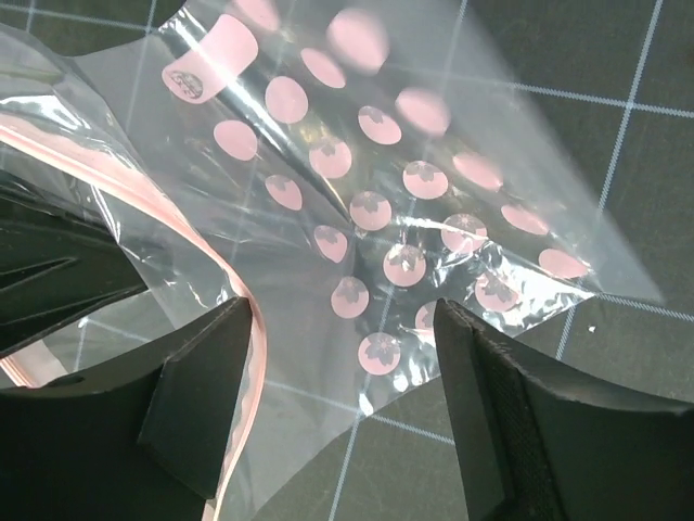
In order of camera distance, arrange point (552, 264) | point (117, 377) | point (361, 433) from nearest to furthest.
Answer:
point (117, 377), point (552, 264), point (361, 433)

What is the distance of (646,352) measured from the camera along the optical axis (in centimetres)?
23.5

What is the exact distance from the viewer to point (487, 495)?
0.09 meters

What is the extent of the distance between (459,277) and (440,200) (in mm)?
48

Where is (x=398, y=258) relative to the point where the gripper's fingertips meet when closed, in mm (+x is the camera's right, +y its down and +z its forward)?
(34, -19, 114)

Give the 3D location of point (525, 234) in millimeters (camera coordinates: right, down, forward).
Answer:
(103, -15, 248)

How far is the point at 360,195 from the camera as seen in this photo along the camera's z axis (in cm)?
26.7

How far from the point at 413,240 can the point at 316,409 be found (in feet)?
0.41

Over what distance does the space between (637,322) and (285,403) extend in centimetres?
21.7

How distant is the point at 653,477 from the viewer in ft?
0.15

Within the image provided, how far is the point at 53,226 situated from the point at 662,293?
0.29 metres

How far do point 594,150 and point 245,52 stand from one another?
0.742 ft

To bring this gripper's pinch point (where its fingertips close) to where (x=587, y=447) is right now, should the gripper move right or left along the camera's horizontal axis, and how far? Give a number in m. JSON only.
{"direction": "right", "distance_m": 0.033}

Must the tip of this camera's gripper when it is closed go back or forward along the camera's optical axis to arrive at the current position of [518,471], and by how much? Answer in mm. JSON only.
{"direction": "back", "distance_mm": 75}

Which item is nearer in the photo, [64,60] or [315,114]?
[315,114]

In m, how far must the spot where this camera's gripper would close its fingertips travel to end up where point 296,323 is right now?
0.13

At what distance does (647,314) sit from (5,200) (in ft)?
0.98

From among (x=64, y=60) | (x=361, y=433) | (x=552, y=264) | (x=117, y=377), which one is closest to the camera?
(x=117, y=377)

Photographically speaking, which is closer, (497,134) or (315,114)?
(497,134)

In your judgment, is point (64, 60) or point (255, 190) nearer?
point (255, 190)

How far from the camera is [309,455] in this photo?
0.910 ft

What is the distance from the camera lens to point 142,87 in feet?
0.98

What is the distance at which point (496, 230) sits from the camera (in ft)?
0.82

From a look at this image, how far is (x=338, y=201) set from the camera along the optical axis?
0.881 ft

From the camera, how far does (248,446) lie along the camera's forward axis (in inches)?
11.26

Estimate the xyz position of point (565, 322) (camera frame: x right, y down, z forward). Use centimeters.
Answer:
(12.5, 3.6, 24.4)

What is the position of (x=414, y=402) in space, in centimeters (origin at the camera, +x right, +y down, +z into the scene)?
(4.1, 8.8, 26.3)
